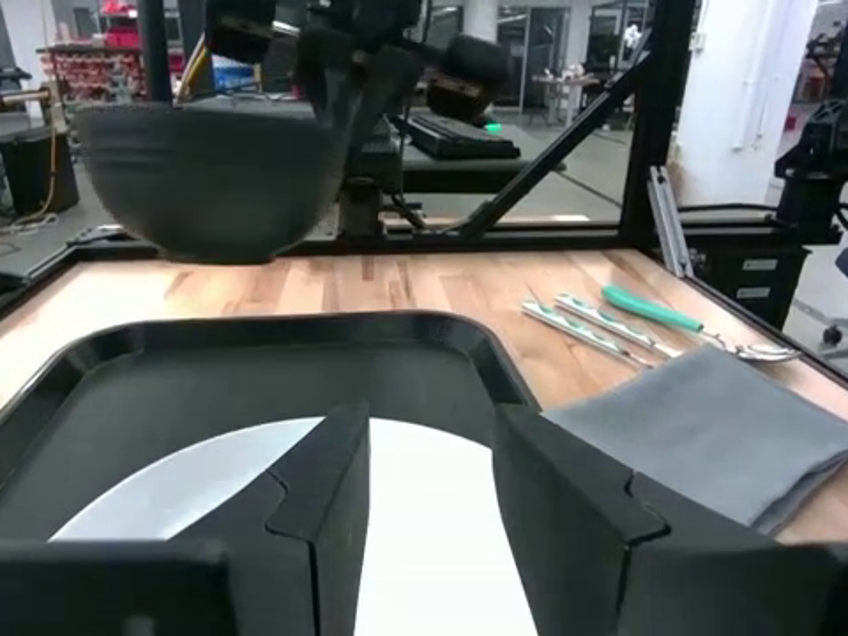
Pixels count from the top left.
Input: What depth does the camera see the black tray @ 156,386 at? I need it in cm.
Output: 45.5 cm
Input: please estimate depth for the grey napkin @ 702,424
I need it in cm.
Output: 36.6 cm
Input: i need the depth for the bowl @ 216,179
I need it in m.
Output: 0.270 m
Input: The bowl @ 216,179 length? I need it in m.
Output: 0.120 m
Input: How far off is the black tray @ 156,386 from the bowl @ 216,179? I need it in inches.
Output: 9.5 in
